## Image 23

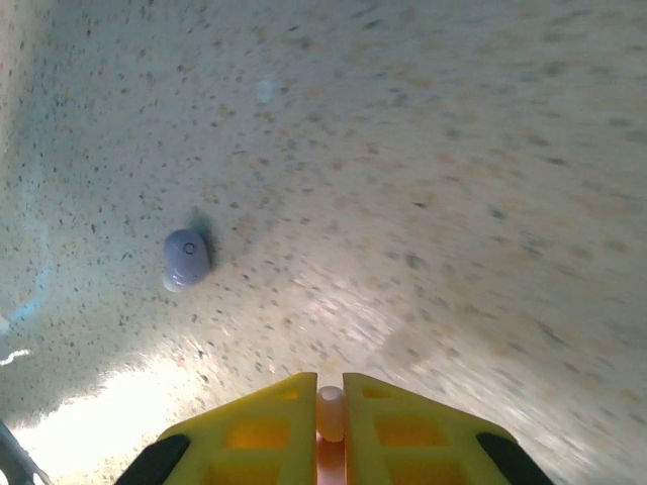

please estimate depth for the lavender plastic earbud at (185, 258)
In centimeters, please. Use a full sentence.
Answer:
The camera is separated from the lavender plastic earbud at (185, 258) by 14.4 cm.
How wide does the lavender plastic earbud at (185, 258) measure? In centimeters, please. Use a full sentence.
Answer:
The span of the lavender plastic earbud at (185, 258) from edge to edge is 1.6 cm.
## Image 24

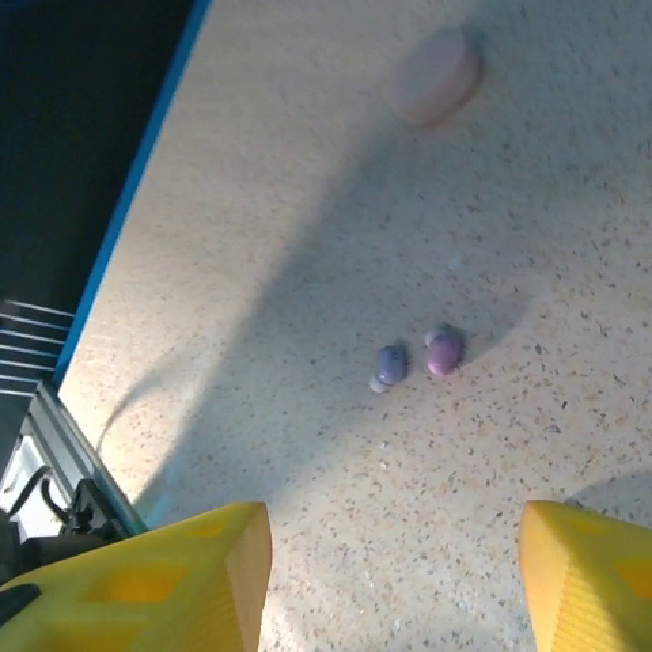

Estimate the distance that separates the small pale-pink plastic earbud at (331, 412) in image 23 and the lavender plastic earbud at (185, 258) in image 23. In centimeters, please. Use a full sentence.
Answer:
The estimated distance from the lavender plastic earbud at (185, 258) in image 23 to the small pale-pink plastic earbud at (331, 412) in image 23 is 8.5 cm.
